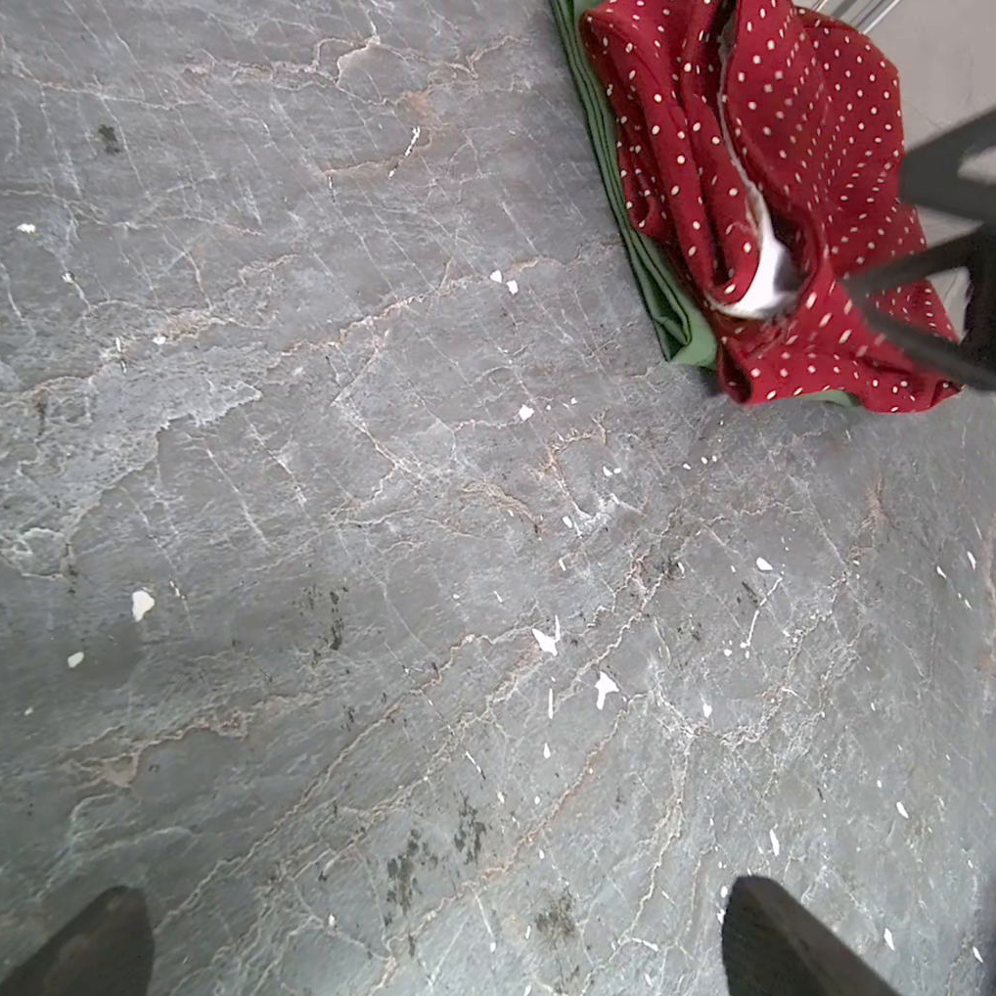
**Question:** Hit the red polka-dot skirt at (815,132) from its left side, as seen in the image: would it move toward the picture's middle?
**Answer:** No

**Question:** Is the claim 'the red polka-dot skirt at (815,132) is not on the left side of the photo' correct?
**Answer:** Yes

**Question:** If the dark green skirt at (684,329) were pushed sideways toward the image's nearest edge, would it go left or right?
**Answer:** Right

